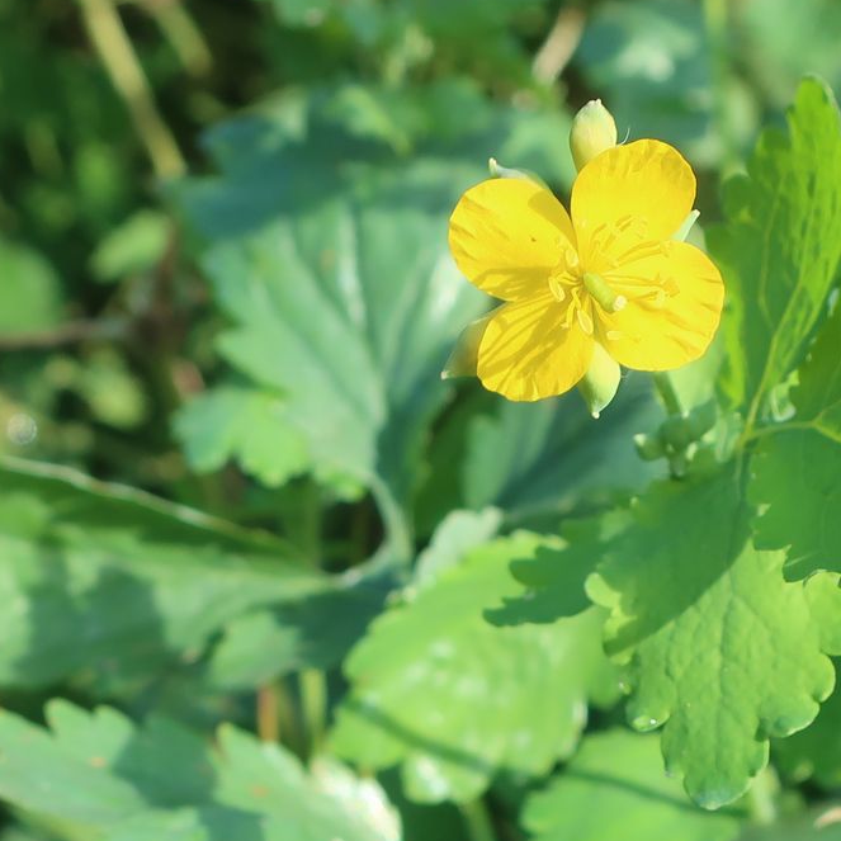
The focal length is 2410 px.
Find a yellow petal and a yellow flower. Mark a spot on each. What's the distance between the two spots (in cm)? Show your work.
Yellow petal: at (664, 308), depth ~ 20.0 cm
Yellow flower: at (586, 273), depth ~ 20.1 cm
Difference across the image ~ 0.7 cm
Depth difference = 20.1 - 20.0 = 0.1 cm
Straight-line distance = sqrt(difference across the image**2 + depth difference**2) = sqrt(0.7**2 + 0.1**2) = 0.7 cm
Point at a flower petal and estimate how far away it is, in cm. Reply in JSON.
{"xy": [510, 236], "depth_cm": 20.1}
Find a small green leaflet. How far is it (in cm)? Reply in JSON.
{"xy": [183, 804], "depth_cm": 22.8}
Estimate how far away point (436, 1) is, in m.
0.30
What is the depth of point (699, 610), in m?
0.20
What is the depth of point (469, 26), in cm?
30.3
